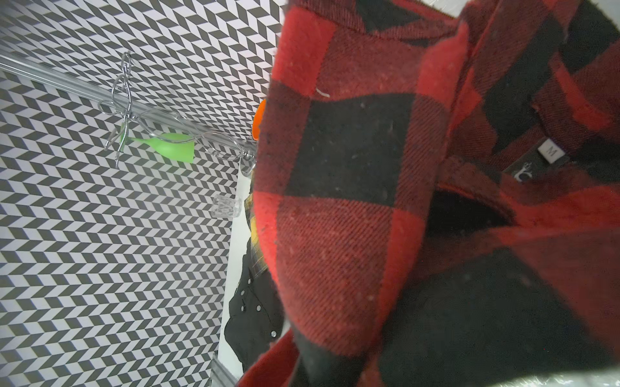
[request] What is the distance between the camera and the point at x=221, y=219?
[reply] 0.806 metres
[request] What is the distance between the camera and the point at x=88, y=167?
[reply] 0.568 metres
[request] What is the distance between the camera and the point at x=152, y=213?
[reply] 0.661 metres
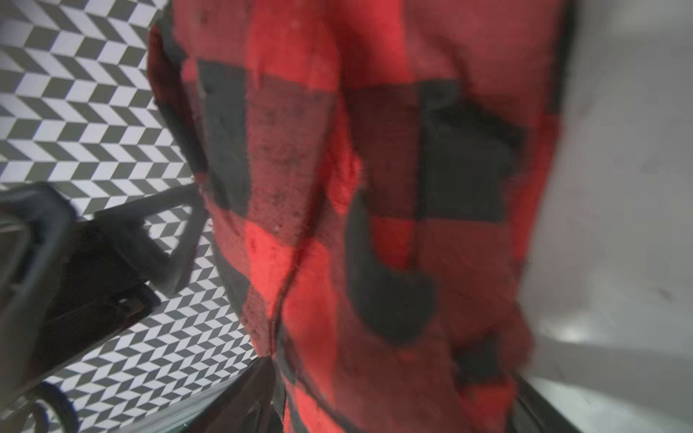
[request] What is the distance between the camera and the point at x=590, y=198?
[reply] 0.061 metres
[request] What is the distance between the camera and the point at x=604, y=276?
[reply] 0.064 metres
[request] What is the distance between the camera and the point at x=273, y=26?
[reply] 0.053 metres
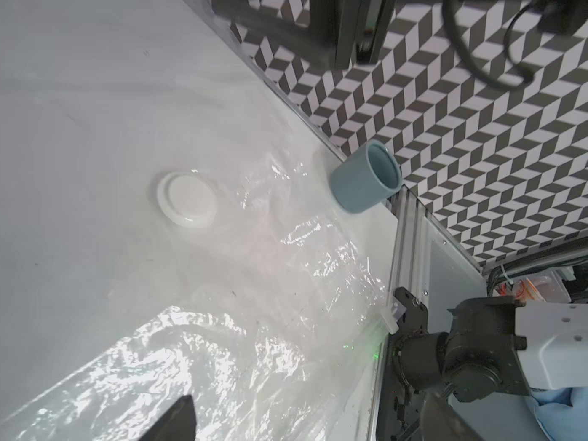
[request] What is the distance between the camera and the point at x=511, y=224?
[reply] 0.578 metres
[request] What is the distance between the camera and the point at x=419, y=315?
[reply] 0.433 metres
[request] What is the distance between the camera and the point at x=524, y=425?
[reply] 0.520 metres
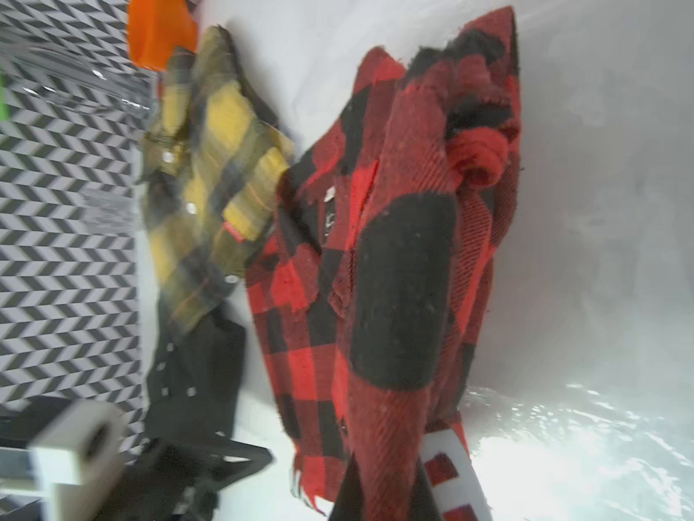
[request] What is the distance between the camera and the point at x=46, y=299?
[reply] 0.551 metres
[request] What is the distance between the camera and the point at x=244, y=141?
[reply] 0.288 metres
[request] What is the distance between the camera and the point at x=542, y=314?
[reply] 0.158 metres
